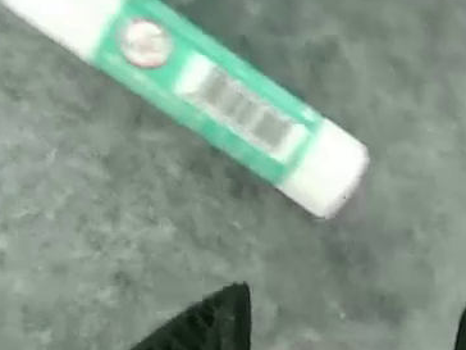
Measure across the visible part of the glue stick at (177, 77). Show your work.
True size ≈ 1.8 cm
Edges: (158, 106), (207, 35)
Size in the image = √((207 − 158)² + (106 − 35)²) = 86 px
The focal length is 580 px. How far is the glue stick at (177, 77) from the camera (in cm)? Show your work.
Depth = focal length × true size ÷ size in the image = 580 × 1.8 ÷ 86 = 12.1 cm
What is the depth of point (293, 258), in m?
0.152
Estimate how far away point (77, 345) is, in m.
0.158
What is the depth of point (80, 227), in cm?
14.8
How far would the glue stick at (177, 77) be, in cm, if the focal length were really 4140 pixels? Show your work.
Depth = focal length × true size ÷ size in the image = 4140 × 1.8 ÷ 86 = 86.7 cm
